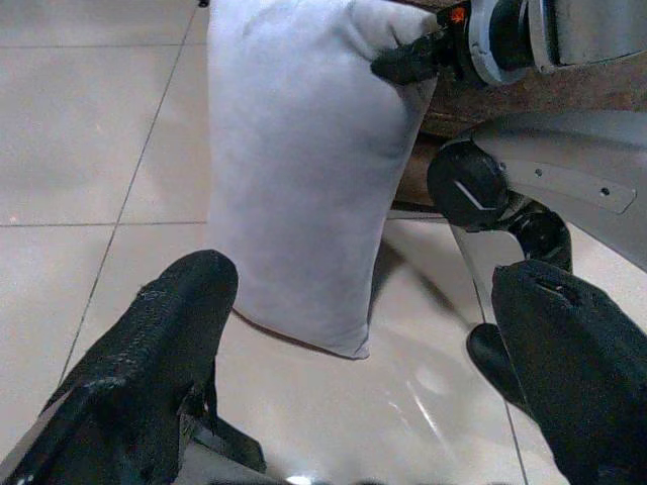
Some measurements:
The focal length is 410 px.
I'd like to know which is nearer the camera: the spot at pixel (85, 290) or the spot at pixel (421, 112). Reply in plain English.
Answer:
The spot at pixel (421, 112) is the nearer one.
Identify the one closer to the camera: the spot at pixel (261, 49) or the spot at pixel (247, 230). Reply in plain English.
Answer:
The spot at pixel (261, 49) sits closer.
Tell me how far into the scene the pillow at (302, 152) sits, measured from the camera. A rough figure will do. Reply in plain English.
Answer:
Maybe 391 mm.
Estimate how far from the lens the spot at pixel (171, 56) is. A rough figure will do. Reply in plain English.
Answer:
930 mm from the camera.
Depth to the spot at pixel (327, 181), please. A rough figure will do. Reply in plain English.
Answer:
Looks like 404 mm.
please estimate depth for the spot at pixel (332, 245)
A rough figure will do. Reply in plain English.
Answer:
I'd say 448 mm.
How much is the distance from the spot at pixel (421, 112) to the pillow at (302, 152)? A rough figure will do. Reply in plain English.
Answer:
About 115 mm, straight-line.
